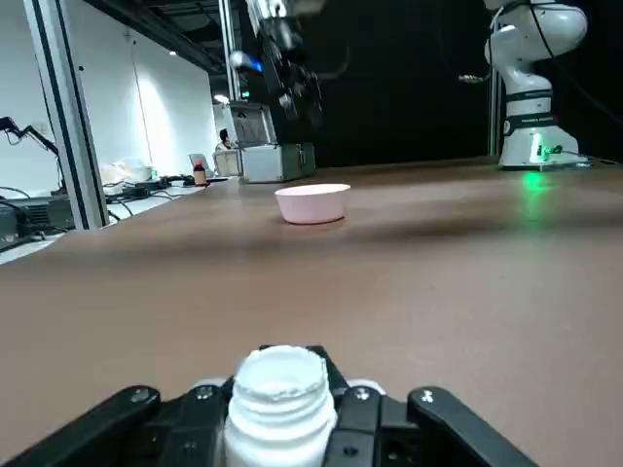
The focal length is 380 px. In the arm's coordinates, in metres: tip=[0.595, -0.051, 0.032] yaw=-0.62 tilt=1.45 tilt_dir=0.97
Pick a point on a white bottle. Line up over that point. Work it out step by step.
White bottle: pixel (280, 409)
Where the gripper would land: (301, 425)
Offset right in the picture: about 0.003 m
Offset up in the picture: about -0.056 m (measured parallel to the ground, though from here the point appears above the landing spot)
Picture right, in the arm's axes = (cos(yaw), sin(yaw)) = (cos(-0.62), sin(-0.62)) = (0.814, -0.581)
Picture up, in the arm's axes = (-sin(yaw), cos(yaw)) = (0.581, 0.814)
Move = offset right * picture right + offset up * picture up = 0.003 * (0.814, -0.581) + (-0.056) * (0.581, 0.814) = (-0.030, -0.047) m
Target = tip + move = (0.595, -0.051) + (-0.030, -0.047) = (0.565, -0.098) m
Length of the move = sqrt((-0.030)^2 + (-0.047)^2) = 0.056 m
Lined up before moving (within 0.02 m)? 0.056 >= 0.02, so no
